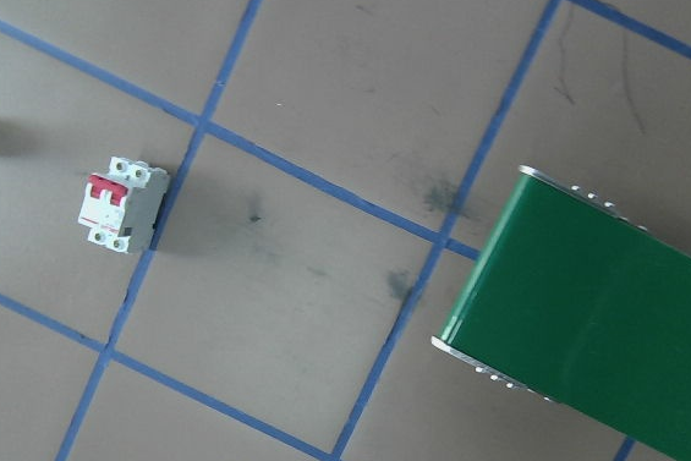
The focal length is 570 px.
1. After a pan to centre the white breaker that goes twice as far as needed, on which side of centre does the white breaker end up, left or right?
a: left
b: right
b: right
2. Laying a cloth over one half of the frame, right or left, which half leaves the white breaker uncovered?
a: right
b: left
a: right
